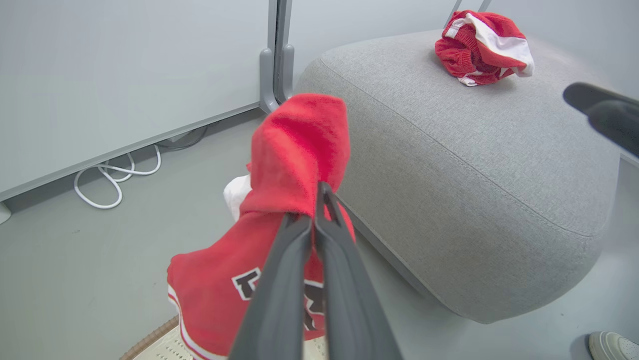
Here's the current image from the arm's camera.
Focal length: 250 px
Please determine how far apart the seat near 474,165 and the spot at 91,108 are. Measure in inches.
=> 27.2 inches
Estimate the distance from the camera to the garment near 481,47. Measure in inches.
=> 14.6 inches
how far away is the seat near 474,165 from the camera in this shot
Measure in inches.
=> 12.5 inches
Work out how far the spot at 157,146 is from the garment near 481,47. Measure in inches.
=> 30.5 inches
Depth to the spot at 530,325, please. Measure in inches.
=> 20.2 inches
